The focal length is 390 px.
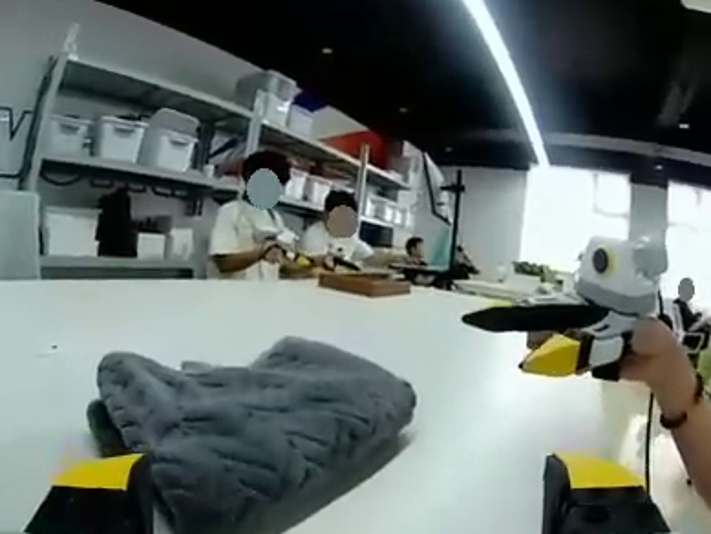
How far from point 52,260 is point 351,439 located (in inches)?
81.41

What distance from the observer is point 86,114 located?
6.509ft

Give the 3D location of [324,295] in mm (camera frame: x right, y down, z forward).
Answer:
(-99, 90, 1230)

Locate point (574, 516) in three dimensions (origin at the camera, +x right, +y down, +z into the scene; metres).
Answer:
(0.050, 0.054, 0.063)

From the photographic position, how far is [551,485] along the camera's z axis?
0.09 m

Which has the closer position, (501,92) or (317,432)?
(317,432)

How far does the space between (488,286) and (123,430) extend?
3207mm

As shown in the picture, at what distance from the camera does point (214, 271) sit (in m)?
1.66

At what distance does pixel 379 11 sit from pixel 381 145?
98.69 inches

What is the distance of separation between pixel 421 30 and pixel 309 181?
1.66 meters

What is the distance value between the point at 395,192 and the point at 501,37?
2.94m

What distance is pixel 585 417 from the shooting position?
1.308 ft

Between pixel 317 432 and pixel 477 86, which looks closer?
pixel 317 432

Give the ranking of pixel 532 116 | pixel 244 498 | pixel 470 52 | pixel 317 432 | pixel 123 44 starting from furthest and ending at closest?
1. pixel 532 116
2. pixel 470 52
3. pixel 123 44
4. pixel 317 432
5. pixel 244 498

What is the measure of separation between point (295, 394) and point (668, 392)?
1.164ft

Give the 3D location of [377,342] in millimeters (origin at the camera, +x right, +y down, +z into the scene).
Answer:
(39, 135, 681)

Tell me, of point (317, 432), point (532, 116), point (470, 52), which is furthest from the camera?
point (532, 116)

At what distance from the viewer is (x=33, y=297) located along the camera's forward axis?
582 millimetres

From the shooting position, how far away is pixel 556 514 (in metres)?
0.07

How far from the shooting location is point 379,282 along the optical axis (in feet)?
4.62

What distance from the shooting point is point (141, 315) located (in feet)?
2.04

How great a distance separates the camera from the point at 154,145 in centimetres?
202.2

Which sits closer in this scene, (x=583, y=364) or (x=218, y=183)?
(x=583, y=364)
